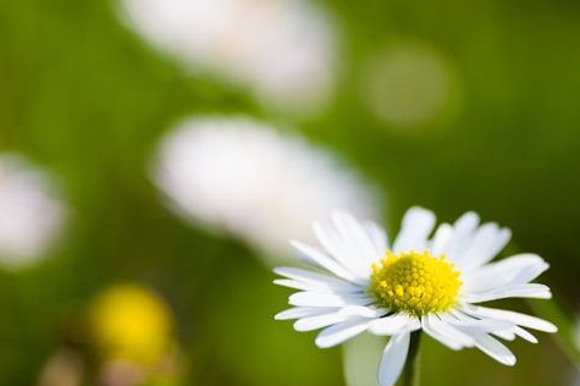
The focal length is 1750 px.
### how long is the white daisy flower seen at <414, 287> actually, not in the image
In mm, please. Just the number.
23

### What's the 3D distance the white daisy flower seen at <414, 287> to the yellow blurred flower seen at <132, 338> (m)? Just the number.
0.050

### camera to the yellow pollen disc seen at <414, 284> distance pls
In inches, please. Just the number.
5.7

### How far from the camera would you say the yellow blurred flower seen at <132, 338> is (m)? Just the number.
0.183

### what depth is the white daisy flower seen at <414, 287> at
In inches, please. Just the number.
5.6

